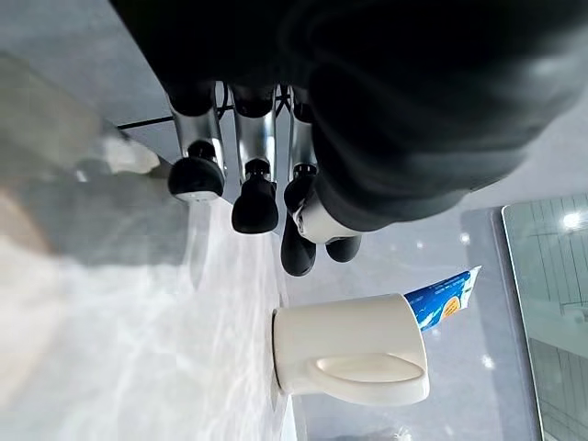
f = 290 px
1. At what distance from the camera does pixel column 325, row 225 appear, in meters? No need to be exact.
0.09 m.
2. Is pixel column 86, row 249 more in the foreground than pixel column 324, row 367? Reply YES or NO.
YES.
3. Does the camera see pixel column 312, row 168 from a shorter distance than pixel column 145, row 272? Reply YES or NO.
NO.
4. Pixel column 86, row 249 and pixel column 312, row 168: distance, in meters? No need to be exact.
0.10 m.
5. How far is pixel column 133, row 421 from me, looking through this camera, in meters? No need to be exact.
0.07 m.
